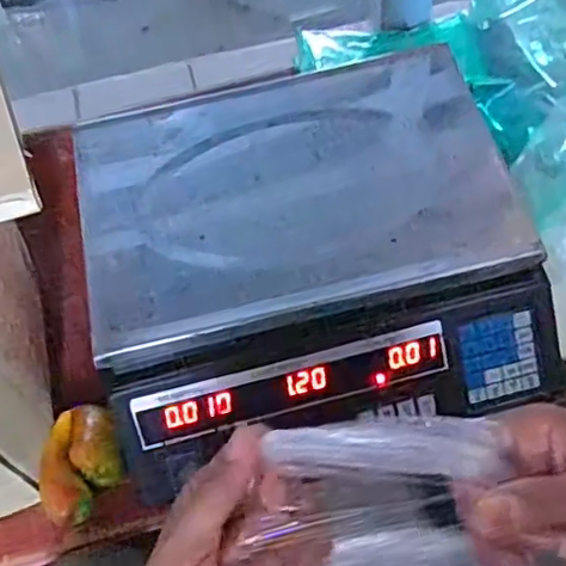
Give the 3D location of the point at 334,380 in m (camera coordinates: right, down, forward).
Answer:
(0.039, 0.073, 0.539)

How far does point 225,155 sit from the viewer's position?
1.919 ft

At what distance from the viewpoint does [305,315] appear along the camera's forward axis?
20.74 inches

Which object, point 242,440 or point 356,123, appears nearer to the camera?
point 242,440

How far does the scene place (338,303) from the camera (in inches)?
20.76

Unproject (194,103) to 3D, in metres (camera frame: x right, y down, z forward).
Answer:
(-0.076, -0.154, 0.610)

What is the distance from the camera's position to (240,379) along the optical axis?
53.3cm

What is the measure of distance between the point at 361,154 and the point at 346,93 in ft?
0.198

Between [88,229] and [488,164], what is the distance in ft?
1.038

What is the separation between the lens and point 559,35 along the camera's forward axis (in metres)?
0.633

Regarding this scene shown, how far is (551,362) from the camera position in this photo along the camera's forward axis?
0.550 m

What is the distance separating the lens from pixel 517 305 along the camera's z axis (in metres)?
0.536

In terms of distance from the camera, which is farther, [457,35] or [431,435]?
[457,35]

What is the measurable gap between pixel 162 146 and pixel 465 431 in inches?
14.38

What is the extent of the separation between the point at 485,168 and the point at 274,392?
235 mm

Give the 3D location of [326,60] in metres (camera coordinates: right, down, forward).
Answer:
(0.045, -0.230, 0.734)

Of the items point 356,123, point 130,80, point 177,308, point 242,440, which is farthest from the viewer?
point 130,80

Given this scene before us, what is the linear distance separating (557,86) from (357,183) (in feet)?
0.786

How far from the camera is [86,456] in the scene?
1.798 ft

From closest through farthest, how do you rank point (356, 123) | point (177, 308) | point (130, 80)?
point (177, 308)
point (356, 123)
point (130, 80)

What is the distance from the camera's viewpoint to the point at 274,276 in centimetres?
52.3

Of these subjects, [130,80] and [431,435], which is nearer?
[431,435]

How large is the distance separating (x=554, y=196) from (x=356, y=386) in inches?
9.68
